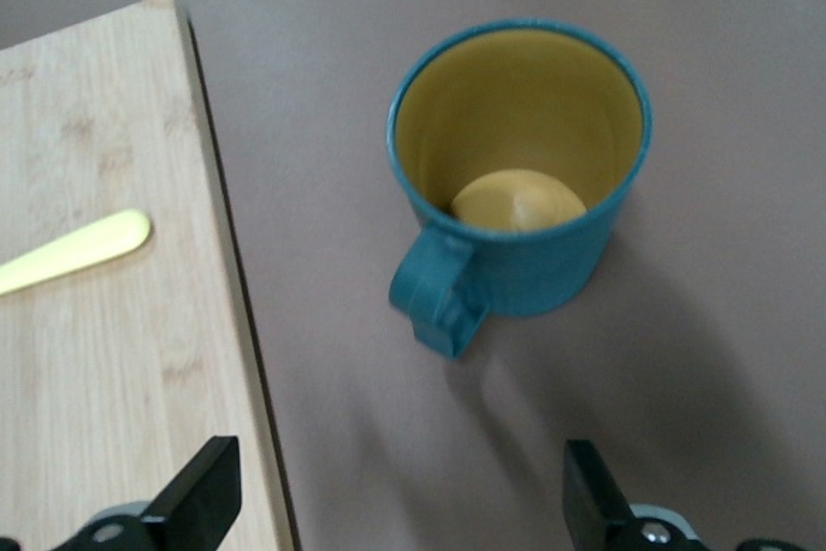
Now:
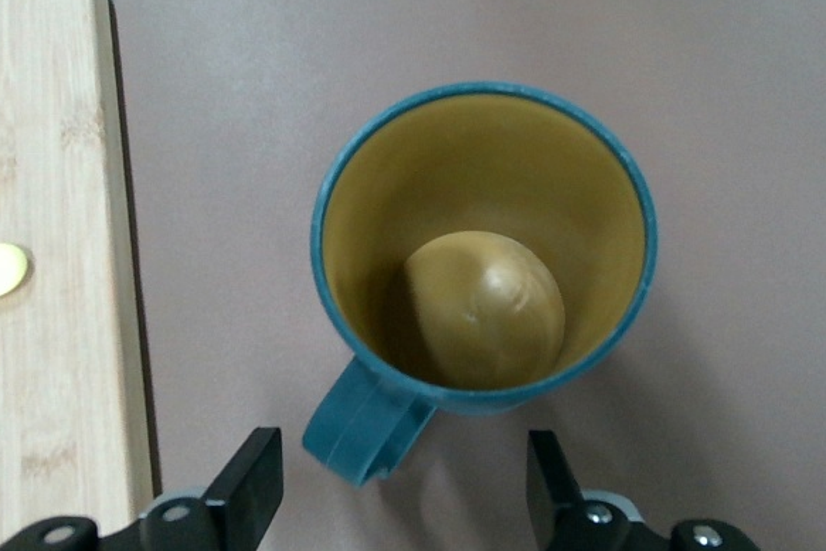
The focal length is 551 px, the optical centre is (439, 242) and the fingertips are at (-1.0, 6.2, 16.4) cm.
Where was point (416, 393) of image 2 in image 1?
[474, 241]
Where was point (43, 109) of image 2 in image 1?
[148, 107]
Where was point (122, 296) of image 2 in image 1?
[224, 245]
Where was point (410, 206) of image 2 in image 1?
[455, 139]
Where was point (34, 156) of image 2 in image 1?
[145, 143]
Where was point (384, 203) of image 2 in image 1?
[436, 132]
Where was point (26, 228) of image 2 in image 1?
[145, 199]
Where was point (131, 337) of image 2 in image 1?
[234, 277]
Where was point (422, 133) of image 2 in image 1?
[463, 69]
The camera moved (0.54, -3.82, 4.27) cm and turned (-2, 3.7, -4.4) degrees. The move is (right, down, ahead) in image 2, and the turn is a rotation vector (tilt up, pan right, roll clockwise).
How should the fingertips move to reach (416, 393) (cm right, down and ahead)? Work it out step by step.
Match in image 1: (474, 241)
Lens distortion: small
With the camera's turn undone = (474, 241) rotated by (2, -3.7, 4.4) degrees = (439, 223)
Disparity in y = 223 − 393 = -170 px
Pixels from centre = 223 − 242 = -19 px
Depth = (focal length × move down − pixels from centre × move ahead) / disparity = (551 × (-3.82) − (-19) × 4.27) / (-170) = (-2104.82 − (-81.13)) / (-170) = -2023.69 / (-170) = 11.9 cm
Right of the camera = (x − centre x) × depth / focal length = (416 − 439) × 11.9 / 551 = -0.5 cm
Down from the camera = (y − centre y) × depth / focal length = (393 − 242) × 11.9 / 551 = 3.3 cm
Offset = (right, down, depth) − fingertips = (-0.5, 3.3, 11.9) − (-1.0, 6.2, 16.4) = (0.5, -2.9, -4.5) cm
Between the fingers? no
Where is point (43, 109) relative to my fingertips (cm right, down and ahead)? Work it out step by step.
Match in image 1: (148, 107)
Lens distortion: small
With the camera's turn undone = (148, 107) rotated by (2, -3.7, 4.4) degrees = (110, 57)
Disparity in x = 110 − 43 = 67 px
Pixels from centre = 110 − 439 = -329 px
Depth = (focal length × move right − pixels from centre × move ahead) / disparity = (551 × 0.54 − (-329) × 4.27) / 67 = (297.54 − (-1404.83)) / 67 = 1702.37 / 67 = 25.4 cm
Right of the camera ≈ -18.5 cm
Down from the camera ≈ -6.2 cm
Offset = (right, down, depth) − fingertips = (-18.5, -6.2, 25.4) − (-1.0, 6.2, 16.4) = (-17.5, -12.4, 9.0) cm
Between the fingers? no
